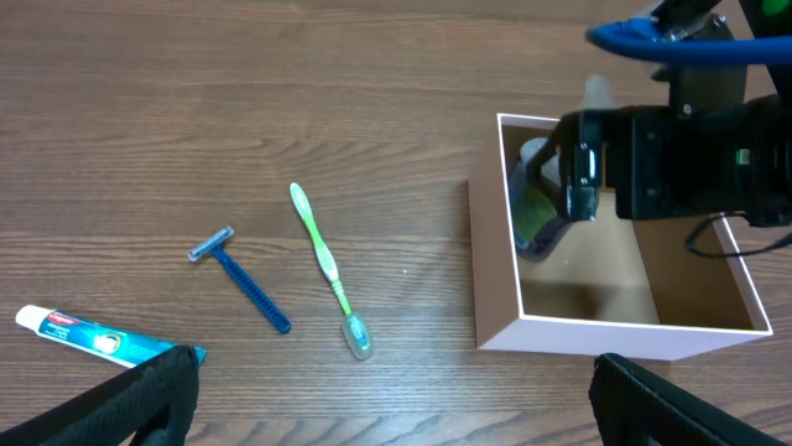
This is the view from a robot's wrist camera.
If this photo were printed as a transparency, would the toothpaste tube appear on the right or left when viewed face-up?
Left.

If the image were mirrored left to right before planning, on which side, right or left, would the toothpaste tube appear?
Right.

